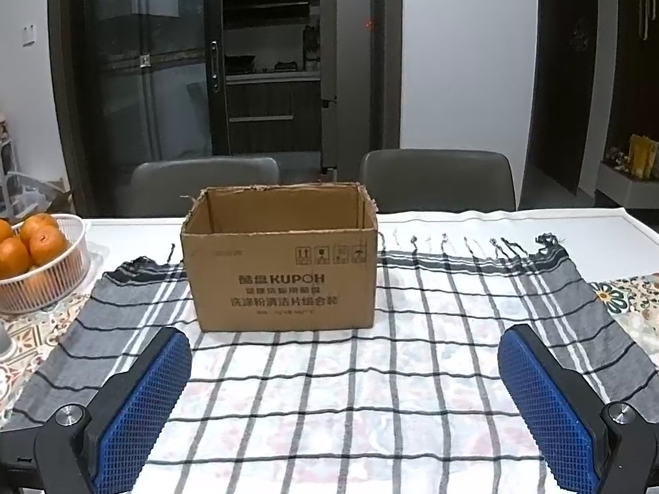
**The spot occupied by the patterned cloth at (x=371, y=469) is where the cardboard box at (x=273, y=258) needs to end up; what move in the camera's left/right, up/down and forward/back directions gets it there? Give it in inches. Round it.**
right: 4 in; down: 8 in; back: 5 in

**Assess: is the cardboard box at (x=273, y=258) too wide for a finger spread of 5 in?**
yes

